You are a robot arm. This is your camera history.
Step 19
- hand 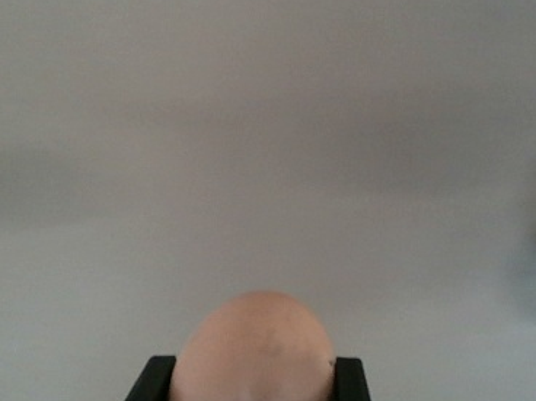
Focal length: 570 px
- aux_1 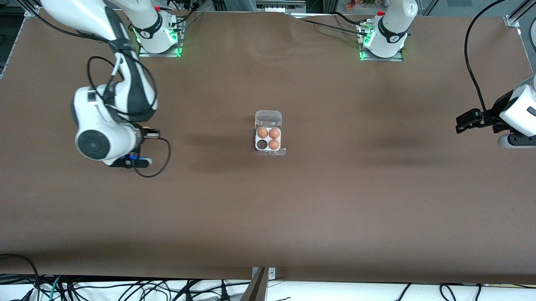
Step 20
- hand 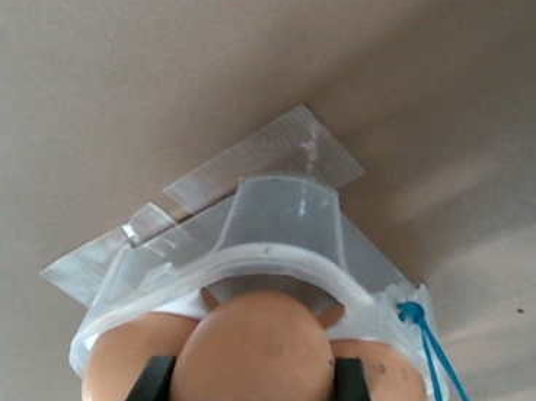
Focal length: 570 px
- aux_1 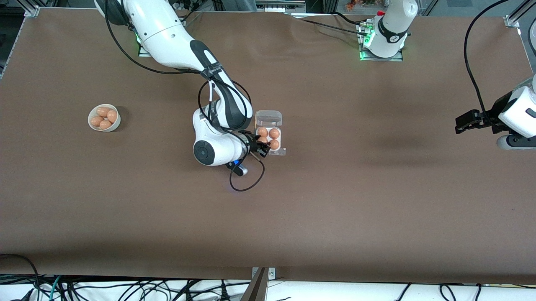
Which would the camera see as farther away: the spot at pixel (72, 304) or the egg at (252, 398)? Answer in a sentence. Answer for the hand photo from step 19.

The spot at pixel (72, 304) is the more distant one.

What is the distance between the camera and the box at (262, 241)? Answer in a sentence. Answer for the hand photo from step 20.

The box at (262, 241) sits about 14.9 cm away.

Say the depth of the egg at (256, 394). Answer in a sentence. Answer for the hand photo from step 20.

It's about 12.6 cm away.

